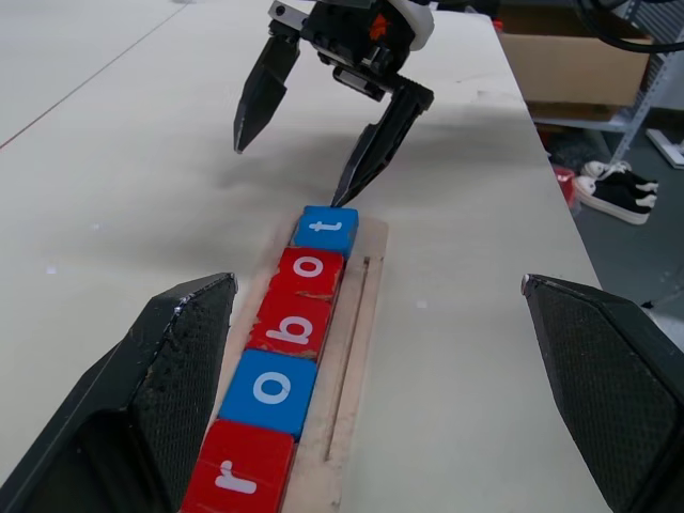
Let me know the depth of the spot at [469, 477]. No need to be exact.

147 mm

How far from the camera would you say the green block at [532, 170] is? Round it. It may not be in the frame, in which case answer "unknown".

unknown

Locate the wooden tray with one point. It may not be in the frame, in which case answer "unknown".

[361, 310]

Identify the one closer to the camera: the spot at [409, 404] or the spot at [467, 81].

the spot at [409, 404]

